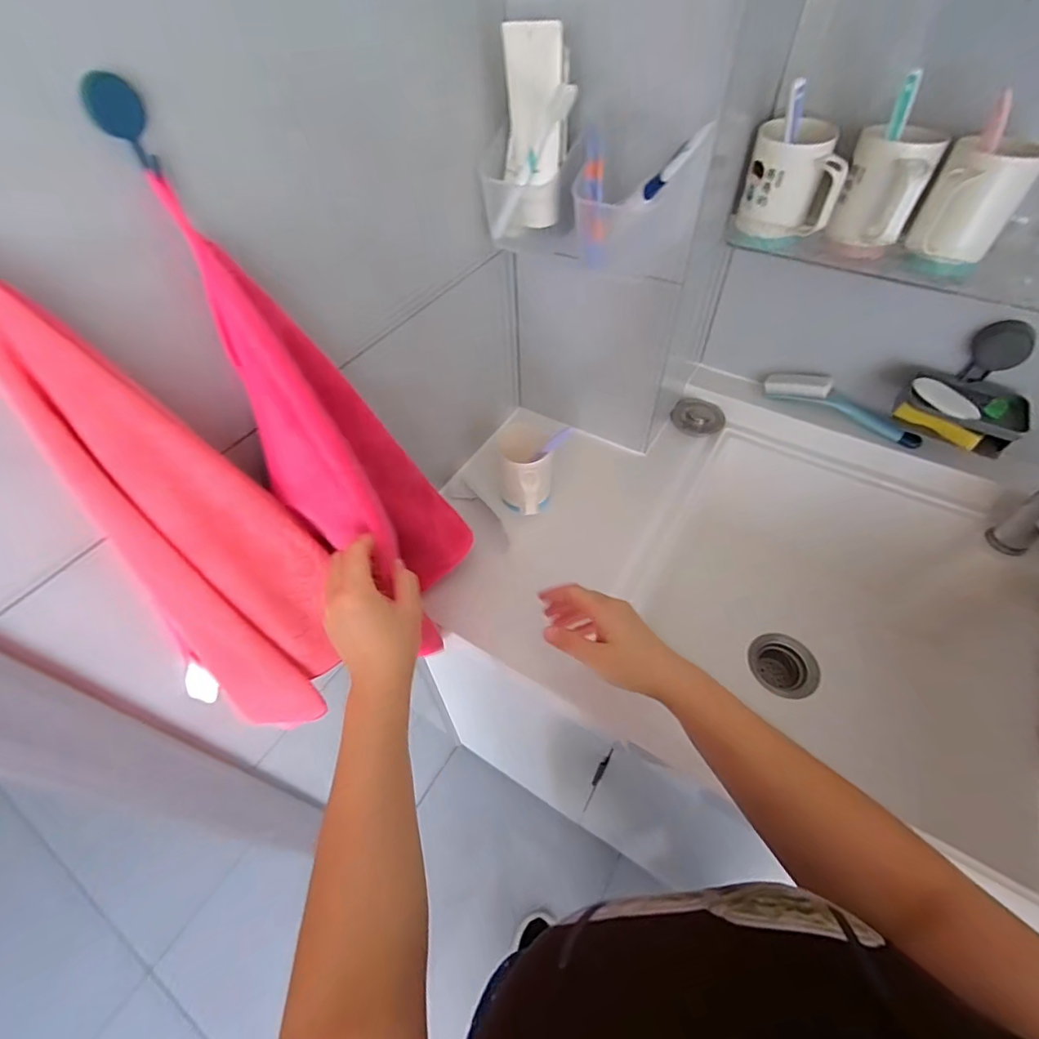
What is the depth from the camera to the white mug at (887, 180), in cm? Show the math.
Edge pixels: (909, 126), (864, 249)
Real span across the view ≈ 14.6 cm
Apparent span = √((909 − 864)² + (249 − 126)²) = 131 px
Focal length ≈ 500 px
Depth = focal length × real span ÷ apparent span = 500 × 14.6 ÷ 131 = 55.7 cm
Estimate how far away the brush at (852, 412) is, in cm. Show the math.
Edge pixels: (762, 379), (922, 440)
Real span across the view ≈ 26.3 cm
Apparent span = √((922 − 762)² + (440 − 379)²) = 171 px
Depth = focal length × real span ÷ apparent span = 500 × 26.3 ÷ 171 = 76.9 cm
